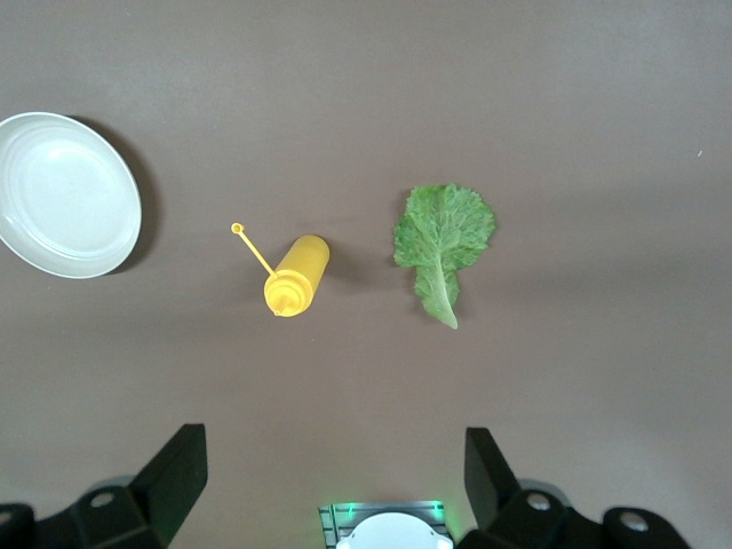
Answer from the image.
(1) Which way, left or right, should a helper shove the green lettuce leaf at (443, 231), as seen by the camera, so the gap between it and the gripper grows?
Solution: Right.
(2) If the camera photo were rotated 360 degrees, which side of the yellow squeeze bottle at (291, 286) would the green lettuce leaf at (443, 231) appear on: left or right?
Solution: Right.
